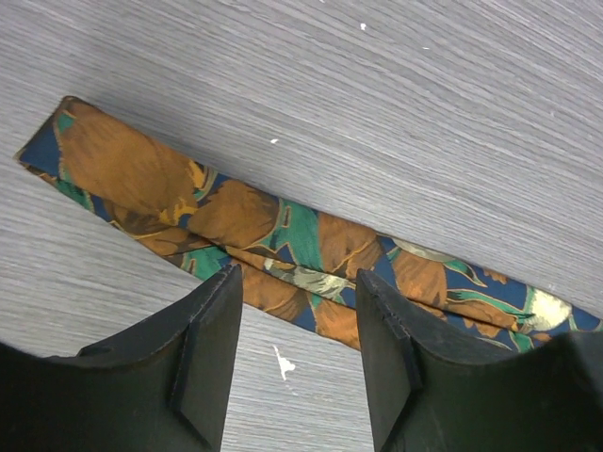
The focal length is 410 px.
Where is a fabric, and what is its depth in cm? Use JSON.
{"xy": [205, 220], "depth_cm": 19.5}
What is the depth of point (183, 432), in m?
0.078
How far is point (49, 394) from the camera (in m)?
0.043
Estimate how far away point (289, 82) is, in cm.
20.2
